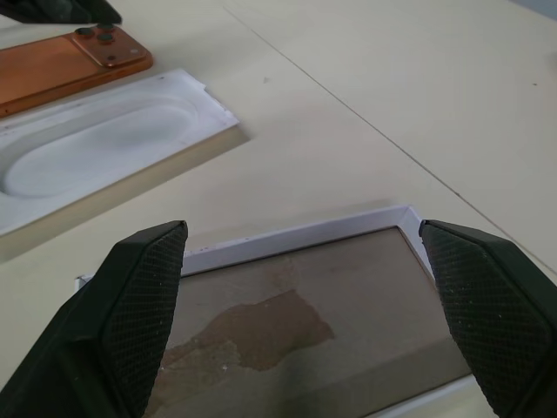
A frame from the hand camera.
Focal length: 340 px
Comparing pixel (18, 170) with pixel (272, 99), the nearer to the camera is pixel (18, 170).
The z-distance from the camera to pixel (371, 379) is 15.3 centimetres.
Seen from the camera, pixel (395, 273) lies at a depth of 18.9 centimetres.
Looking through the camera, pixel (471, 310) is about 7.6 centimetres away.
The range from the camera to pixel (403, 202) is 22.3 centimetres.
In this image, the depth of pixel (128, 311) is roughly 6.3 centimetres.
